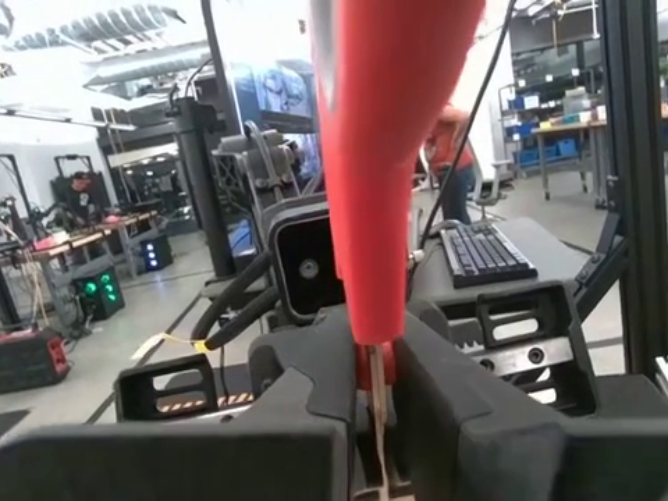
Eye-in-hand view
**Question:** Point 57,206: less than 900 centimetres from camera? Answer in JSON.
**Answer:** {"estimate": true}

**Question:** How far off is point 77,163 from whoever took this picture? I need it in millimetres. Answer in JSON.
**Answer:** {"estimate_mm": 5028}

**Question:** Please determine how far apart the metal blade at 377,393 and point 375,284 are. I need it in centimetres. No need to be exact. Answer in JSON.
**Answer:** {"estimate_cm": 3}

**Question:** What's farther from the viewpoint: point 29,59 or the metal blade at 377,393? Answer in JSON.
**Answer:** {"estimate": "point 29,59"}

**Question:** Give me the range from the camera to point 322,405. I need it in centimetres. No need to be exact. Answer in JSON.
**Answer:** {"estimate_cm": 6}

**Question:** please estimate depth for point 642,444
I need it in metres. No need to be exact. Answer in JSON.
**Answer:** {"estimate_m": 0.04}

